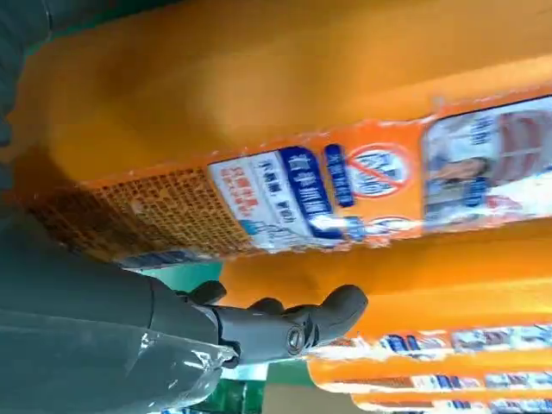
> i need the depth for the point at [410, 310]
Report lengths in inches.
It's roughly 7 inches from the lens.
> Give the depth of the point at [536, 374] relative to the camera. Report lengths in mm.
Somewhere near 242 millimeters.
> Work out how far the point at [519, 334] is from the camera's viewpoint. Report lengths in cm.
Estimated at 17 centimeters.
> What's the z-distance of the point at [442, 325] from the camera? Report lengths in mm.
Depth: 178 millimeters.
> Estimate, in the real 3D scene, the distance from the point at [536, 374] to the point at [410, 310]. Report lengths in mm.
134 millimeters
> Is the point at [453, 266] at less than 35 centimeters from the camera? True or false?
true
